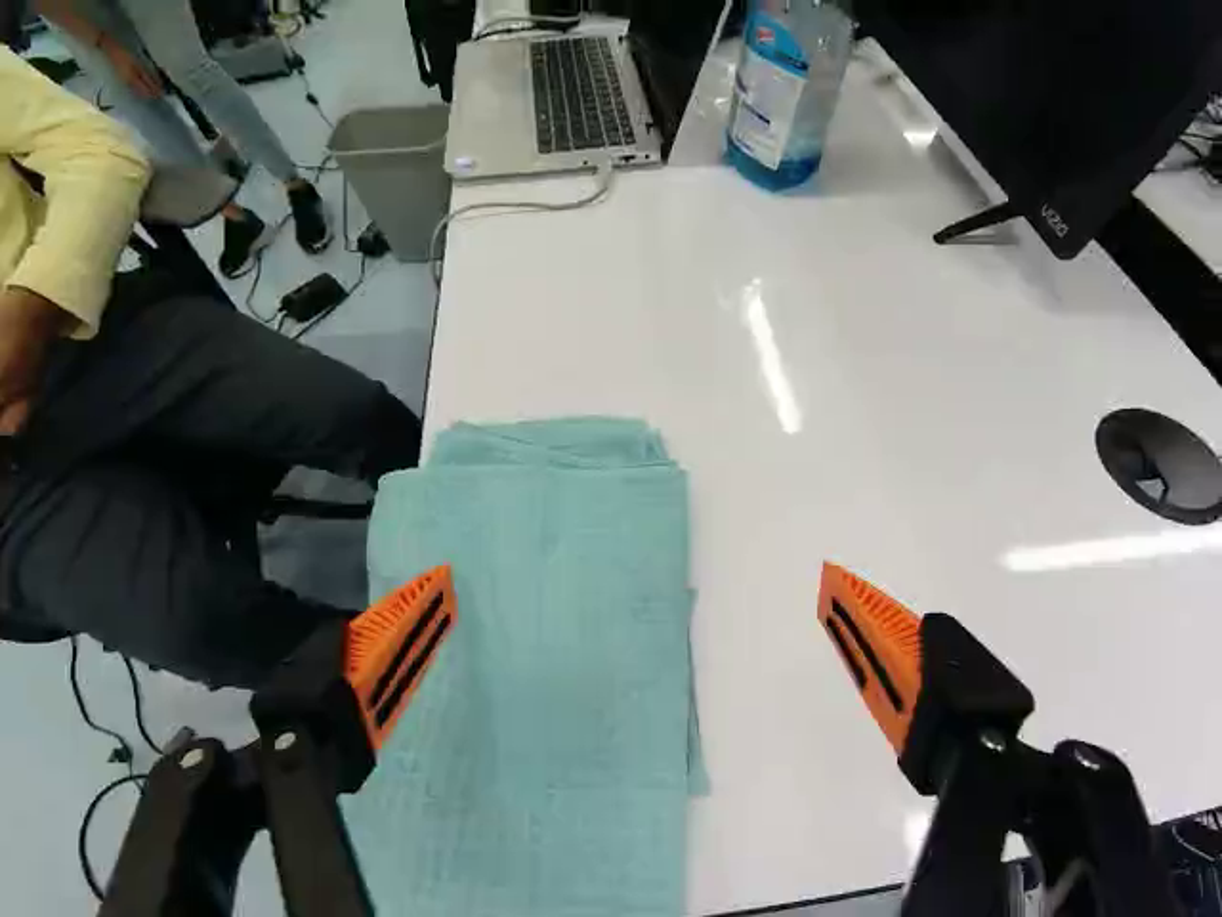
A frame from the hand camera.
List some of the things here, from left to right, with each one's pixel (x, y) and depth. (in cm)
black power adapter: [323, 293]; 145.9 cm
gray trash can: [392, 159]; 129.4 cm
teal cloth: [547, 761]; 21.1 cm
silver laptop: [547, 104]; 50.7 cm
blue liquid bottle: [795, 58]; 35.9 cm
black monitor: [1068, 106]; 31.3 cm

